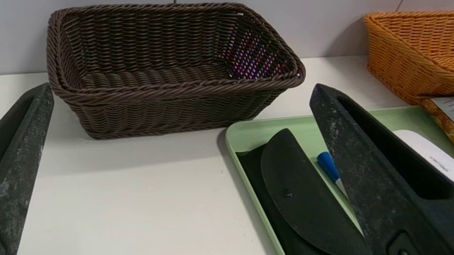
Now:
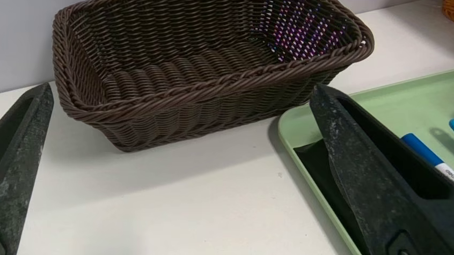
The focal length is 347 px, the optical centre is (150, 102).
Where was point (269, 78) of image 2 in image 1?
[222, 88]
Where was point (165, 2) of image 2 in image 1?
[146, 20]
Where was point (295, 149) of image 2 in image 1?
[237, 153]
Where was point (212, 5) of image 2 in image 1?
[185, 29]
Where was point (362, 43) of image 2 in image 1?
[297, 74]
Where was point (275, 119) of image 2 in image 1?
[224, 129]
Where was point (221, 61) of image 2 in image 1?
[185, 76]
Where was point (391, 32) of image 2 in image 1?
[325, 76]
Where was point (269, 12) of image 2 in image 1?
[231, 43]
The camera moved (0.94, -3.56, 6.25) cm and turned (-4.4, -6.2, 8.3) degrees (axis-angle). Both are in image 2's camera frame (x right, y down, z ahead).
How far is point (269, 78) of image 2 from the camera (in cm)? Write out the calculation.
Same point in image 1: (222, 88)
Lens distortion: small
With the camera's turn undone = (222, 88) rotated by (4.4, 6.2, -8.3) degrees = (258, 47)
Parallax in y = 47 - 78 = -31 px
Pixels from centre = 47 - 102 = -55 px
Depth = (focal length * move down - pixels from centre * move ahead) / parallax = (347 * (-3.56) - (-55) * 6.25) / (-31) = (-1235.32 - (-343.75)) / (-31) = -891.57 / (-31) = 28.8 cm
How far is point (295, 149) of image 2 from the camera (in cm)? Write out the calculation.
Same point in image 1: (237, 153)
Lens distortion: small
With the camera's turn undone = (237, 153) rotated by (4.4, 6.2, -8.3) degrees = (282, 111)
Parallax in y = 111 - 149 = -38 px
Pixels from centre = 111 - 102 = 9 px
Depth = (focal length * move down - pixels from centre * move ahead) / parallax = (347 * (-3.56) - 9 * 6.25) / (-38) = (-1235.32 - 56.25) / (-38) = -1291.57 / (-38) = 34.0 cm
